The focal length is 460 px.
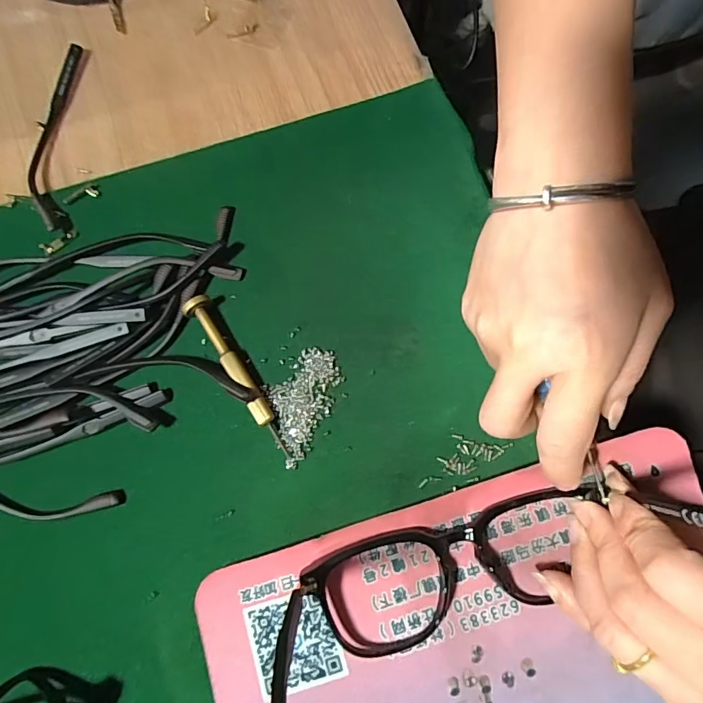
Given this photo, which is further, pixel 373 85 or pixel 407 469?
pixel 373 85

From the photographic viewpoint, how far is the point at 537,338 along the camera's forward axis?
0.573 feet

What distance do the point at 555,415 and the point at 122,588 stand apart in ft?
0.691

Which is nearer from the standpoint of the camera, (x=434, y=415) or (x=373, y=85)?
(x=434, y=415)

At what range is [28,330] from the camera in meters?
0.243

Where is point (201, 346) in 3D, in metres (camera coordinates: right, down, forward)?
(-0.080, -0.002, 0.248)

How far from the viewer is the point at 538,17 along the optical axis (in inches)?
6.90

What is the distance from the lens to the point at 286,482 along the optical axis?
23.0cm

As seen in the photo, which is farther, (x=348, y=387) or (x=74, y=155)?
(x=74, y=155)

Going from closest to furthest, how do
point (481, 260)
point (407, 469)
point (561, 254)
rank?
point (561, 254) < point (481, 260) < point (407, 469)

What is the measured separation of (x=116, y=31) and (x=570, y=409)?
357 millimetres

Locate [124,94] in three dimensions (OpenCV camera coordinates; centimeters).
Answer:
(-14.3, -16.1, 29.2)

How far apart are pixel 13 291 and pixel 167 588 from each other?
17.7 centimetres

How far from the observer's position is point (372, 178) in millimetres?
271

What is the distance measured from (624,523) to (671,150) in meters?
1.551

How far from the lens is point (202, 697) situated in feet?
0.679

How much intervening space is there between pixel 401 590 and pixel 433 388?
0.096 meters

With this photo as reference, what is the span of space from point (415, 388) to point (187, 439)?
0.120 metres

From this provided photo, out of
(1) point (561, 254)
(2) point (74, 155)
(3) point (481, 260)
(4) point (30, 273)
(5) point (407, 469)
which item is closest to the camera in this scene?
(1) point (561, 254)

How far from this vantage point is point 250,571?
21.6cm

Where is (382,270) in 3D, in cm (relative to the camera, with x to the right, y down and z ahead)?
(1.7, -4.4, 25.4)

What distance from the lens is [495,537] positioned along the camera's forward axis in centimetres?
21.8

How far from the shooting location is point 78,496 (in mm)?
231
